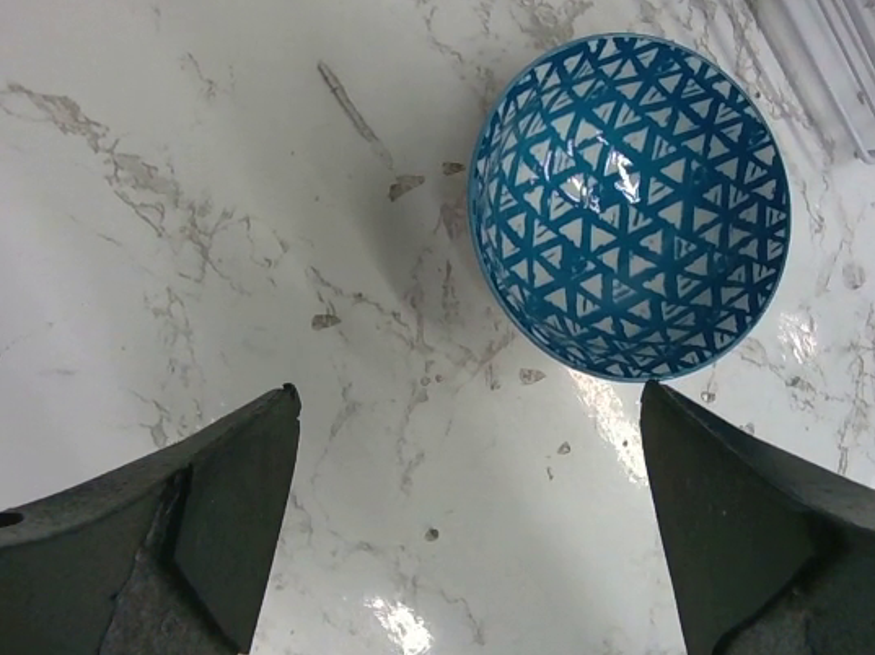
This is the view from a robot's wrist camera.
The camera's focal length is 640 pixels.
1. After a 20 centimetres push forward along its pointing axis, is the end effector still shy of the blue bowl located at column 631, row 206? (yes/no)
no
2. By how much, and which way, is the blue bowl off to the side of the gripper in centimetres?
right 6.6 centimetres
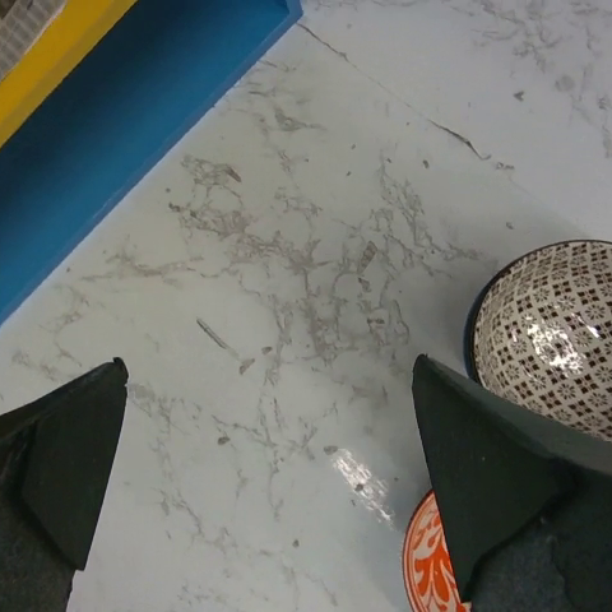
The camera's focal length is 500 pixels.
3. After a 10 centimetres push forward along its pointing axis, is the end effector still shy of the speckled bowl located at column 570, row 328? (yes/no)
no
4. By how much, and which way, is the speckled bowl located at column 570, row 328 off to the side of the gripper in centimetres?
right 15.6 centimetres
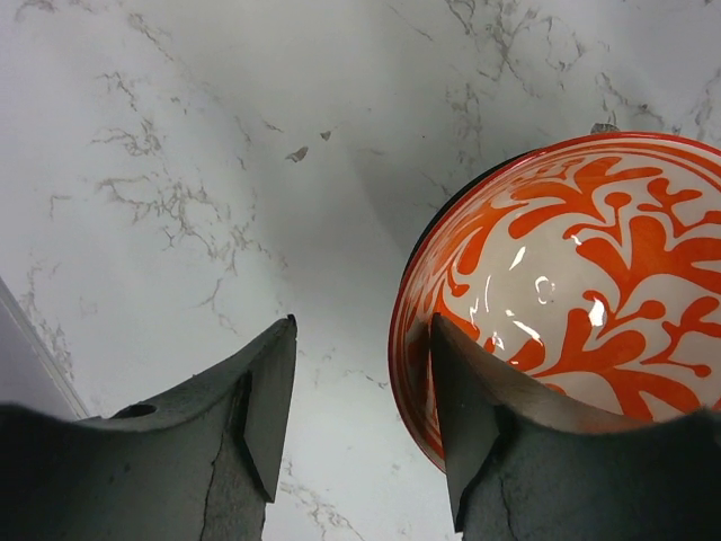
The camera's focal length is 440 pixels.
5. By how much, and which way, is the orange-and-white bowl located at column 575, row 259 off to the side of the gripper in centimetres?
right 7.6 centimetres
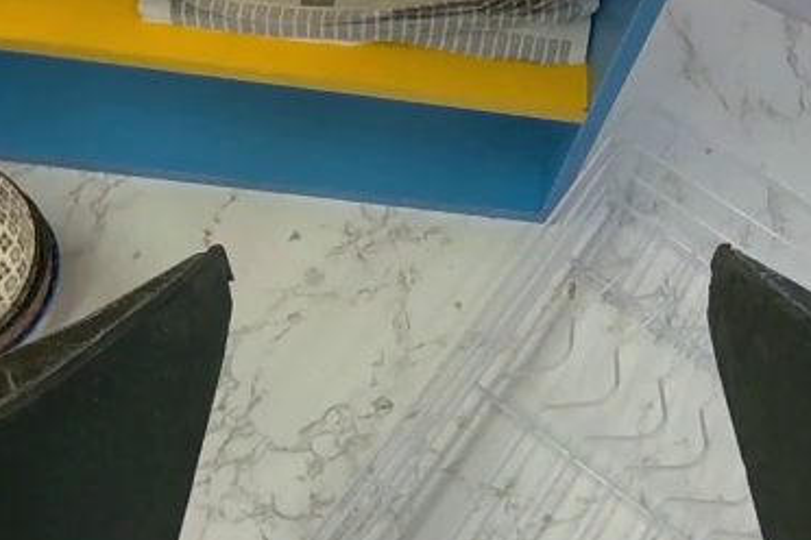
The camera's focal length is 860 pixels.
6. By how much, and which way, is the dish rack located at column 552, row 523 off to the side of the gripper in centimetres?
right 4.7 centimetres
